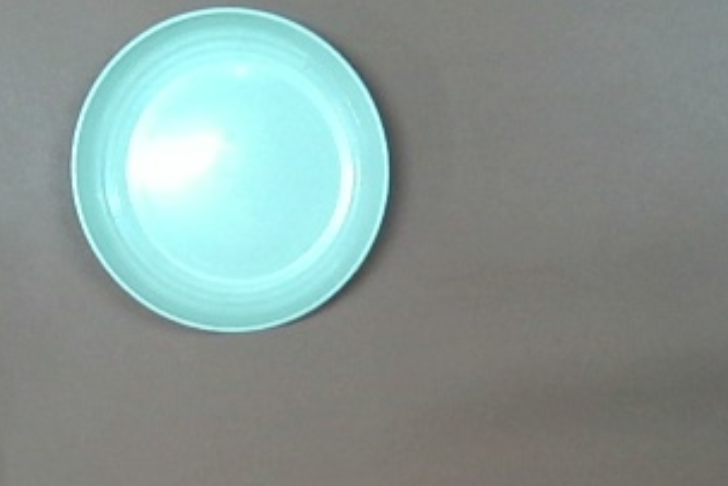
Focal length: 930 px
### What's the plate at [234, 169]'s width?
About 19.9 cm, judging by the image.

